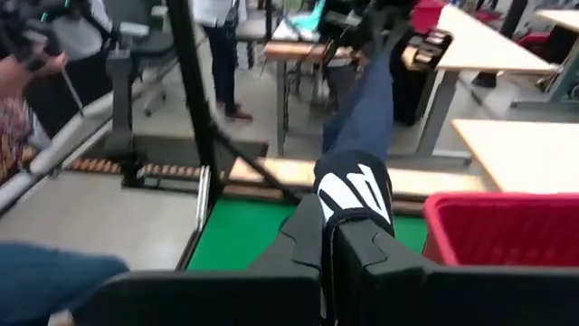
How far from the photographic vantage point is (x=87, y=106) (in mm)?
2863

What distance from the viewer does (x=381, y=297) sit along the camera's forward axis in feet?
0.17

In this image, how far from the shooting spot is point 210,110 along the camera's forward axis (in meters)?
0.67

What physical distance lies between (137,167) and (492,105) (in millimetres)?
3570

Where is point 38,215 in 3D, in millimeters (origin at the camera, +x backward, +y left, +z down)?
(-1809, 1560, 319)

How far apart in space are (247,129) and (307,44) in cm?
109.3

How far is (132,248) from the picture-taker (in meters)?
1.62

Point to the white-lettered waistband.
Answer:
(355, 196)

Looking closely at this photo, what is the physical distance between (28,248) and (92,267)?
0.16m

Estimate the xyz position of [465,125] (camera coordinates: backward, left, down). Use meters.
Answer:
(-1.096, -0.664, -0.145)

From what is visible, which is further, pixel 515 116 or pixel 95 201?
pixel 515 116

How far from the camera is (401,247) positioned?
0.216ft

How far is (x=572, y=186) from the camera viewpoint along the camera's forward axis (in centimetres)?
82.2

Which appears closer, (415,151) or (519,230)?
(519,230)

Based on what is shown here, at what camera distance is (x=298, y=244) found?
68 mm

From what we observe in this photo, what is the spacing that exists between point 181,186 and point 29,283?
416 mm

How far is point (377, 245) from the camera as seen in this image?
0.219 feet

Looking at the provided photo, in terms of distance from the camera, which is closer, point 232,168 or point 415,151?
point 232,168
